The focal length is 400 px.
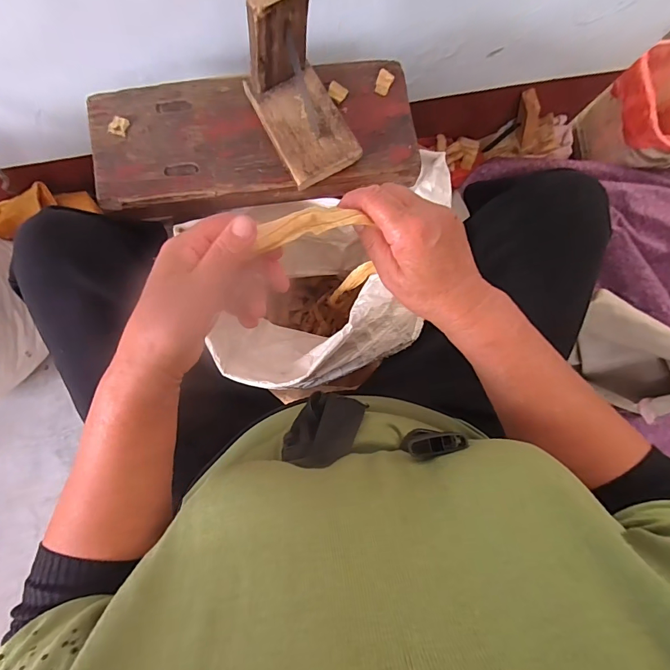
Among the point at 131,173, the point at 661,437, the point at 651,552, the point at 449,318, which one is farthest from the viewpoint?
the point at 661,437

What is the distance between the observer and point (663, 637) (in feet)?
0.493

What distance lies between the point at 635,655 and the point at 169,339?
0.838 feet

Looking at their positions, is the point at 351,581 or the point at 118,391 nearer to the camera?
the point at 351,581

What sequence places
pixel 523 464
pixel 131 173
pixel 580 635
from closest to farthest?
pixel 580 635, pixel 523 464, pixel 131 173

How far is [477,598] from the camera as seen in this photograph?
0.170m

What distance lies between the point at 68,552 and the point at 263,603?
0.156 m

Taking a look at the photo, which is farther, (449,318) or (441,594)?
(449,318)

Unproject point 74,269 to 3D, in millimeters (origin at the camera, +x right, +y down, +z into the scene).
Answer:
(-238, -59, 349)

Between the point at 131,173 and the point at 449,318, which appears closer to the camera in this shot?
the point at 449,318

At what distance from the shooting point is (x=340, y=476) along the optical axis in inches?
9.76

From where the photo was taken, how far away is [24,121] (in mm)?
566

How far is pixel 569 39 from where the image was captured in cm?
69.5

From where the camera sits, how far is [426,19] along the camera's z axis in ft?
1.833

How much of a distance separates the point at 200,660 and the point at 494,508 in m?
0.157

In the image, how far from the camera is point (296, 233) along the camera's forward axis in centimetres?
28.3

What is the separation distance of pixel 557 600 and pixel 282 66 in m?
0.483

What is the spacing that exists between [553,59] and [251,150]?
23.16 inches

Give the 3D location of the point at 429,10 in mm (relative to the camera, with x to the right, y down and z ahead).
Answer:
(115, -410, 547)

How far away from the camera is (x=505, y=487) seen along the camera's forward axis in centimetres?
23.1

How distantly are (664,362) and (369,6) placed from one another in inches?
27.75

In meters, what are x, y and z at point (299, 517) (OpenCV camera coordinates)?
(-0.020, 0.097, 0.207)

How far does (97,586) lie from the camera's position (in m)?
0.239
